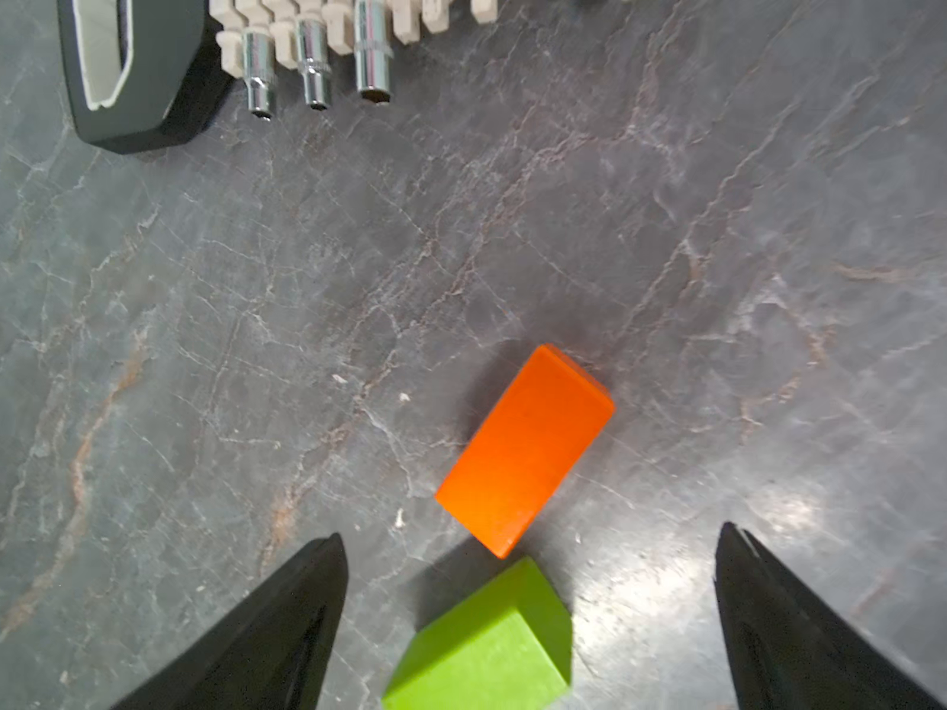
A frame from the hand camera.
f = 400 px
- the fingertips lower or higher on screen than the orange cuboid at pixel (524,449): lower
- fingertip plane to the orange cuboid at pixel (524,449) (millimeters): 39
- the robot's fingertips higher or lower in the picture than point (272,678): higher
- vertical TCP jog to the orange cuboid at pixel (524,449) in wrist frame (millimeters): up 2
